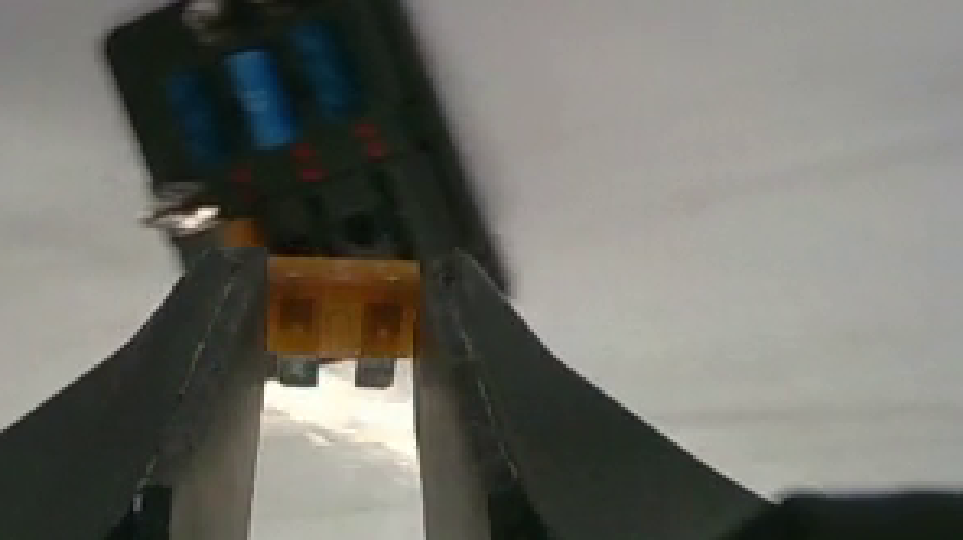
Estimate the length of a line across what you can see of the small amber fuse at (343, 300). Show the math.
Real size ≈ 1.1 cm
Opposite edges: (341, 360), (345, 259)
Size in the image = √((345 - 341)² + (360 - 259)²) = 101 px
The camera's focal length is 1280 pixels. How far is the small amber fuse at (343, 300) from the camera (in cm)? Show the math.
Depth = focal length × real size / size in the image = 1280 × 1.1 / 101 = 13.9 cm
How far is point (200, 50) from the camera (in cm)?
27.2
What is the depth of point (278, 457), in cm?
28.9
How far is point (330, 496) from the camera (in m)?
0.285
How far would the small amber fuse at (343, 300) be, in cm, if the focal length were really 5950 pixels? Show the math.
Depth = focal length × real size / size in the image = 5950 × 1.1 / 101 = 64.8 cm
